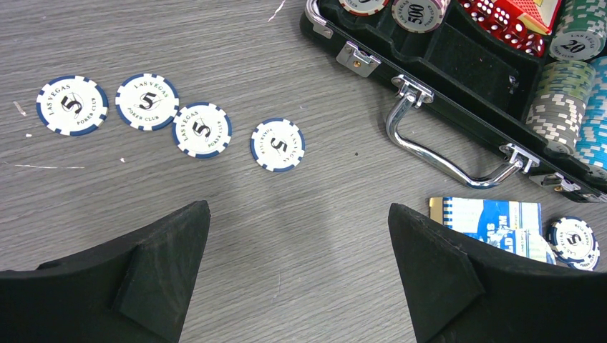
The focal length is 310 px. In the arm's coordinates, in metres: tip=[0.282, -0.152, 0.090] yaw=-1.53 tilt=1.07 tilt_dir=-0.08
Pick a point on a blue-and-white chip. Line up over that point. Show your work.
Blue-and-white chip: at (72, 99)
Going straight down, the gripper lands at: (274, 215)
Error right in the image ≈ -0.134 m
Error up in the image ≈ 0.072 m
Image right, in the arm's axes = (cos(yaw), sin(yaw)) = (cos(-1.53), sin(-1.53)) = (0.041, -0.999)
Image up, in the arm's axes = (-sin(yaw), cos(yaw)) = (0.999, 0.041)
Move = error right × image right + error up × image up = -0.134 × (0.041, -0.999) + 0.072 × (0.999, 0.041) = (0.066, 0.137) m
Target = tip + move = (0.282, -0.152) + (0.066, 0.137) = (0.348, -0.015) m
Length of the move = √(0.066² + 0.137²) = 0.152 m
Lined up before moving (within 0.02 m)? 0.152 ≥ 0.02, so no
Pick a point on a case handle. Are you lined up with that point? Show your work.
Case handle: at (414, 94)
Going straight down, the gripper lands at: (274, 215)
Error right in the image ≈ 0.097 m
Error up in the image ≈ 0.088 m
Image right, in the arm's axes = (cos(yaw), sin(yaw)) = (cos(-1.53), sin(-1.53)) = (0.041, -0.999)
Image up, in the arm's axes = (-sin(yaw), cos(yaw)) = (0.999, 0.041)
Move = error right × image right + error up × image up = 0.097 × (0.041, -0.999) + 0.088 × (0.999, 0.041) = (0.092, -0.093) m
Target = tip + move = (0.282, -0.152) + (0.092, -0.093) = (0.374, -0.245) m
Length of the move = √(0.092² + (-0.093)²) = 0.131 m
Lined up (within 0.02 m)? 0.131 ≥ 0.02, so no
